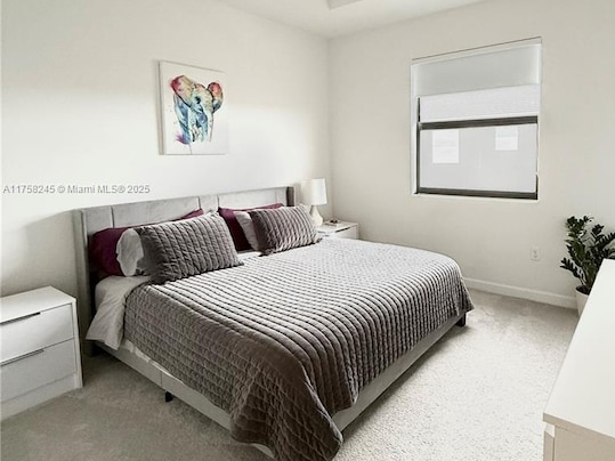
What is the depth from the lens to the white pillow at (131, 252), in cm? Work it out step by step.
Edge pixels: (127, 228), (133, 276)
Physical size across the view ≈ 30.3 cm
Apparent size = √((133 - 127)² + (276 - 228)²) = 48 px
Focal length ≈ 400 px
Distance from the camera = focal length × physical size / apparent size = 400 × 30.3 / 48 = 252.5 cm
